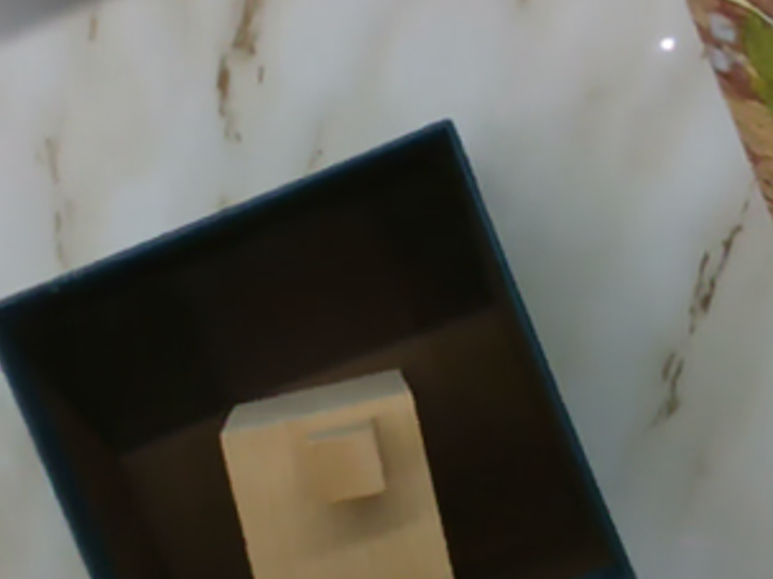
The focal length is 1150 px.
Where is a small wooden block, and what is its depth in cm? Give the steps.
Position in the image: (343, 465)
Edge pixels: (305, 473), (380, 455)
Apparent size = √((380 - 305)² + (473 - 455)²) = 77 px
Physical size ≈ 2.2 cm
Depth = focal length × physical size / apparent size = 1150 × 2.2 / 77 = 32.9 cm
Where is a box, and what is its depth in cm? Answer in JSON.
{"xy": [330, 284], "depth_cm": 39.5}
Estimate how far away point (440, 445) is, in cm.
40.0
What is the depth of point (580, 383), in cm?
40.0
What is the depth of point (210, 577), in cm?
40.5
